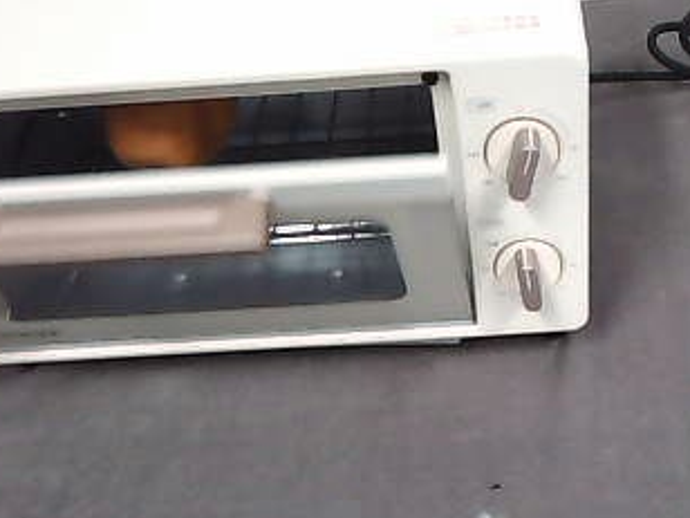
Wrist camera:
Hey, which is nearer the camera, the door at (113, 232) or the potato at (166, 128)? It looks like the door is nearer.
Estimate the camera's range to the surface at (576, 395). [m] The surface at (576, 395) sits about 0.561 m away.
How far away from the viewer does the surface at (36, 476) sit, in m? That's 0.577 m.
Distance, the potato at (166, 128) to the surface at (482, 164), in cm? About 17.6 cm.
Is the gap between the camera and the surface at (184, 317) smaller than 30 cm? No
